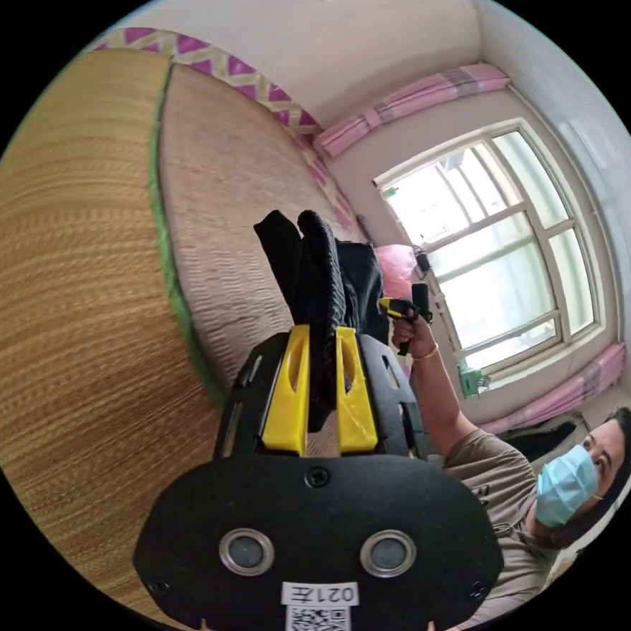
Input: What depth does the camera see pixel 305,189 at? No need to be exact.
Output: It's 90 centimetres away.
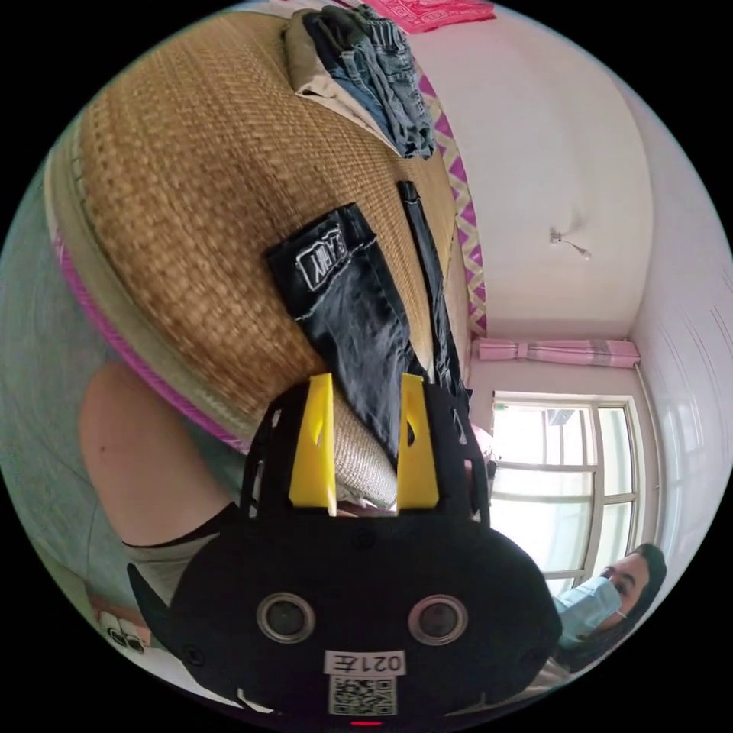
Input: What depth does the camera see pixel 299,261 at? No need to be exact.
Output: It's 16 centimetres away.
